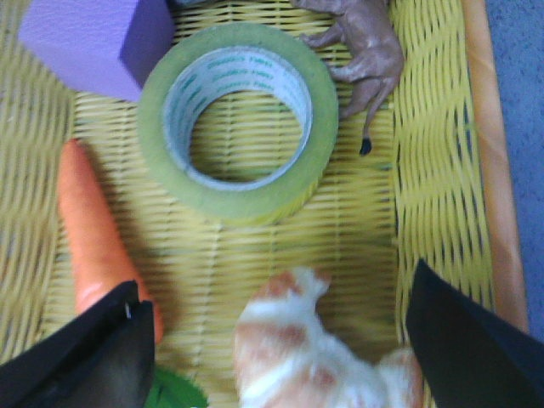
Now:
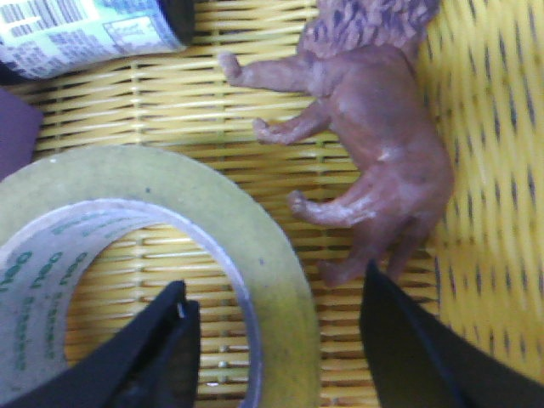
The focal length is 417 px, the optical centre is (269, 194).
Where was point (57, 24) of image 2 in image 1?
out of view
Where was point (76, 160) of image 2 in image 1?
[225, 28]
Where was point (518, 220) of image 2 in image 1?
[430, 71]
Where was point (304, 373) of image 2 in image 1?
[331, 121]
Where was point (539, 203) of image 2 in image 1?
[439, 59]
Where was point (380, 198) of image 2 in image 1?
[367, 64]
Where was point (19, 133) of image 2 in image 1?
[168, 32]
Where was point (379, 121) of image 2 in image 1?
[368, 27]
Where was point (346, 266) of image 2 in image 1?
[347, 107]
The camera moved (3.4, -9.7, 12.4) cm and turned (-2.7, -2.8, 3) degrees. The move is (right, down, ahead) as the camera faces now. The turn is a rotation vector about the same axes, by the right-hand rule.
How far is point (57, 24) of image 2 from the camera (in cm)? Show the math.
Same point in image 1: out of view, so can't triangulate
Estimated depth ≈ 13.7 cm
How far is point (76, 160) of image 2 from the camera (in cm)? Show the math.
Same point in image 1: (225, 28)
Lens distortion: small
Without the rotation = (225, 28) rotated by (2.7, 2.8, -3) degrees = (236, 8)
Shift in x = 236 - 76 = 160 px
Pixels from centre = 236 - 269 = -33 px
Depth = (focal length * move right - pixels from centre * move ahead) / shift = (417 * 3.4 - (-33) * 12.4) / 160 = (1417.8 - (-409.2)) / 160 = 1827 / 160 = 11.4 cm
